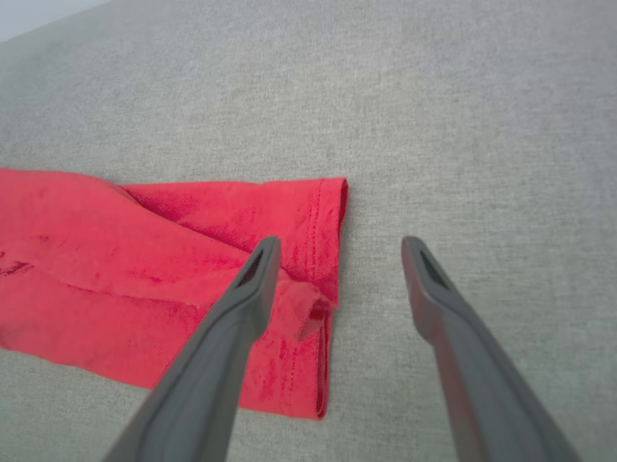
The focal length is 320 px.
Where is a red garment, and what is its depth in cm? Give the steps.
Pixel: (104, 262)
Edge pixels: (129, 383), (136, 186)
Size in the image = sqrt((136 - 129)**2 + (383 - 186)**2) = 197 px
True size ~ 12.2 cm
Depth = focal length * true size / size in the image = 320 * 12.2 / 197 = 19.8 cm
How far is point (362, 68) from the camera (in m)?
0.22
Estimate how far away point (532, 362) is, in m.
0.14
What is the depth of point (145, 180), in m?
0.22
